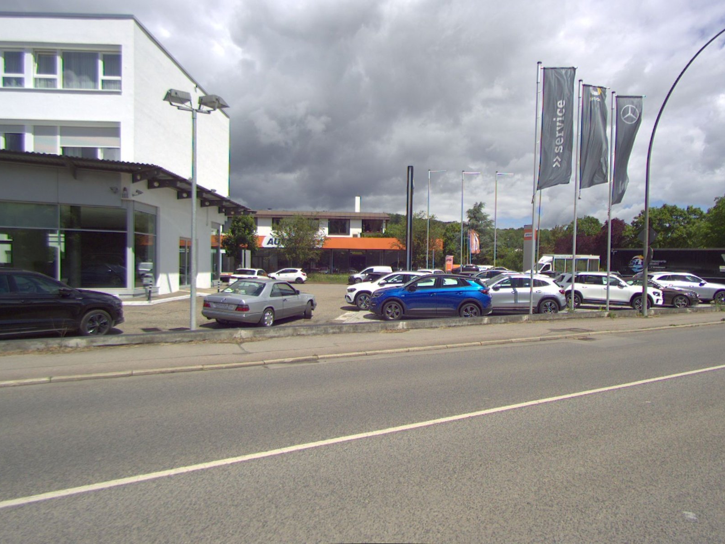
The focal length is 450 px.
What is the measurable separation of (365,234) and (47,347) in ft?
139

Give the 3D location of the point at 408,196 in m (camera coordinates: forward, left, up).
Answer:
(21.41, -2.23, 3.46)

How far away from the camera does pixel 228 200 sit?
93.5 ft

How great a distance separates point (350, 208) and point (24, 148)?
1427 inches

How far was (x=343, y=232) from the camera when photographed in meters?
51.0

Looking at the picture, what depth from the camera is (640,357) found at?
8.10 meters

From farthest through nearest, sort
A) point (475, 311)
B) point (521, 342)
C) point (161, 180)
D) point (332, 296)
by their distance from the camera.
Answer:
point (332, 296)
point (161, 180)
point (475, 311)
point (521, 342)

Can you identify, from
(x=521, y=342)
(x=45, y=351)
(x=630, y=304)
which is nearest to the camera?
(x=45, y=351)

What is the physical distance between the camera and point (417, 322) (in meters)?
12.1

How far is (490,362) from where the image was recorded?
763 centimetres

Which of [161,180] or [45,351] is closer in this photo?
[45,351]

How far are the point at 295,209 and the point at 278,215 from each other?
2.56m

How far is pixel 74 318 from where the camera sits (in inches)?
417

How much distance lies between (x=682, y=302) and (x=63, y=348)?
25.4 m

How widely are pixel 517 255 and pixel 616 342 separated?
183 ft

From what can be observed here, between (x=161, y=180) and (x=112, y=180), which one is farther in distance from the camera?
(x=161, y=180)

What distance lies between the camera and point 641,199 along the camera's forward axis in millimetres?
17090

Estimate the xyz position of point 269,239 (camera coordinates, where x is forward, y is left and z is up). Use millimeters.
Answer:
(49690, 10208, 3482)

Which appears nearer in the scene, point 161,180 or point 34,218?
point 34,218

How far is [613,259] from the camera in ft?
115

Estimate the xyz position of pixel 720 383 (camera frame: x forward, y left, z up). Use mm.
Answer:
(6091, -5073, -1515)

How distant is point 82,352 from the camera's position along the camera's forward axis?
7.80m

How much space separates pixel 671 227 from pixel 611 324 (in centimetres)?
6009
